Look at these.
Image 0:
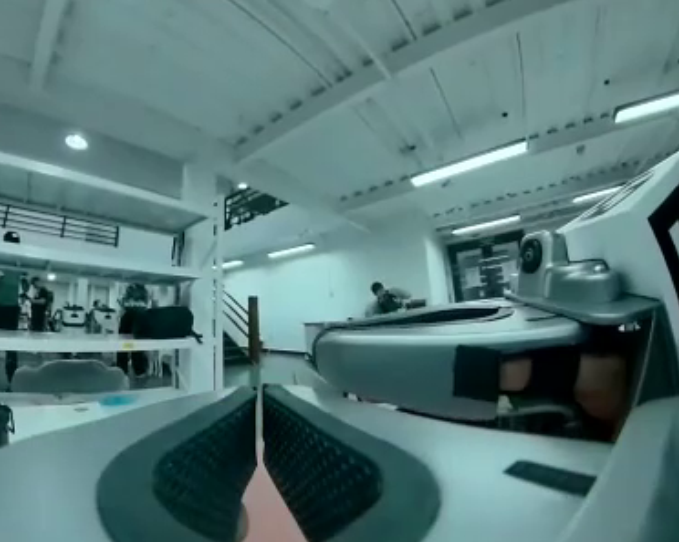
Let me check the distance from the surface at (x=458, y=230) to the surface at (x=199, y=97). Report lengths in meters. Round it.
Around 4.8 metres.

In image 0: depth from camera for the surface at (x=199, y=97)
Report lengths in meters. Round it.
1.8 metres.

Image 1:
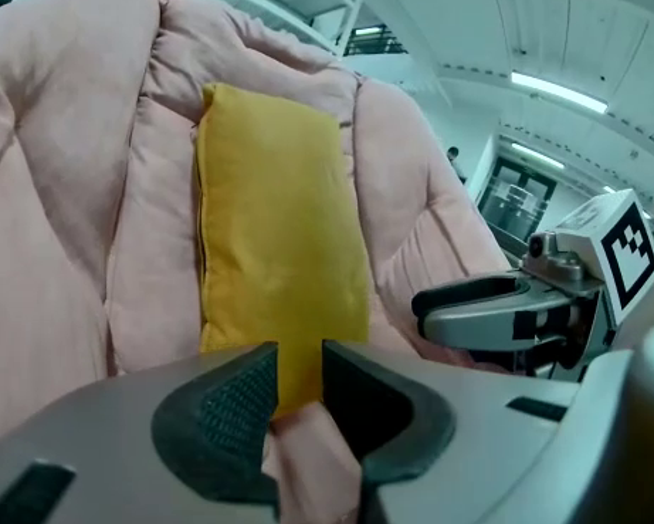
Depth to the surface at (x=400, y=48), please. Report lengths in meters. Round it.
Roughly 2.7 metres from the viewpoint.

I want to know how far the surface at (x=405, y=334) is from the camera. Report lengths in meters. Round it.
I'd say 0.3 metres.

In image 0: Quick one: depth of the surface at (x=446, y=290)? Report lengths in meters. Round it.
5.5 metres or so.

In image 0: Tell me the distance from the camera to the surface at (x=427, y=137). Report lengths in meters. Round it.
Roughly 2.6 metres from the viewpoint.

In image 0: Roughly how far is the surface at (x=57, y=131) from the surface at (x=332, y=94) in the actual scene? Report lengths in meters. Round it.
The distance is about 2.4 metres.

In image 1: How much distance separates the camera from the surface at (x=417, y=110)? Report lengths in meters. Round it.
I'd estimate 0.4 metres.

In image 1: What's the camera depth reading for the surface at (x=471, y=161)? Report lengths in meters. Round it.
It's about 3.6 metres away.

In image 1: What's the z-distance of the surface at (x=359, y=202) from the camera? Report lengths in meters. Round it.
Close to 0.4 metres.

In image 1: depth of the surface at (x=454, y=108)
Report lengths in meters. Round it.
It's roughly 3.4 metres from the lens.

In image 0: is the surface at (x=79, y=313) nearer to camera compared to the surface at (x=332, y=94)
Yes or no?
No.

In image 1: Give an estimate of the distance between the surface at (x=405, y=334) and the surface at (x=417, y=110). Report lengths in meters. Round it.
It comes to 0.4 metres.

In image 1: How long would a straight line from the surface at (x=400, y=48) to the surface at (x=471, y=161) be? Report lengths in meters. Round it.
Roughly 2.5 metres.

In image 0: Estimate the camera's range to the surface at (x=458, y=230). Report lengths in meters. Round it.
Close to 5.2 metres.

